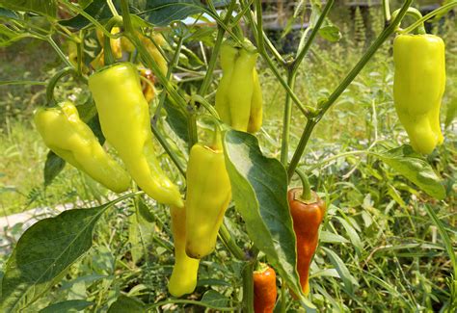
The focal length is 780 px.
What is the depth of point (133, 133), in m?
0.591
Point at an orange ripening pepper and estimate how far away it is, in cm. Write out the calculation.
Pixel: (306, 230)
Edges: (301, 188), (307, 295)
Apparent size = √((307 - 301)² + (295 - 188)²) = 107 px
True size ≈ 9.7 cm
Distance = focal length · true size / apparent size = 780 · 9.7 / 107 = 70.7 cm
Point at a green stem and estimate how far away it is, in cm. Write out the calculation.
Pixel: (287, 119)
Edges: (283, 164), (290, 68)
Apparent size = √((290 - 283)² + (164 - 68)²) = 96 px
True size ≈ 8.5 cm
Distance = focal length · true size / apparent size = 780 · 8.5 / 96 = 69.1 cm
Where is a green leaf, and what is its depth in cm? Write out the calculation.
Pixel: (262, 203)
Edges: (233, 130), (307, 305)
Apparent size = √((307 - 233)² + (305 - 130)²) = 190 px
True size ≈ 12.7 cm
Distance = focal length · true size / apparent size = 780 · 12.7 / 190 = 52.1 cm
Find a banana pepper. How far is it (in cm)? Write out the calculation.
Pixel: (131, 128)
Edges: (104, 68), (166, 203)
Apparent size = √((166 - 104)² + (203 - 68)²) = 149 px
True size ≈ 11.1 cm
Distance = focal length · true size / apparent size = 780 · 11.1 / 149 = 58.1 cm
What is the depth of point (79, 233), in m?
0.649
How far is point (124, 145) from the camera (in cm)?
59.2
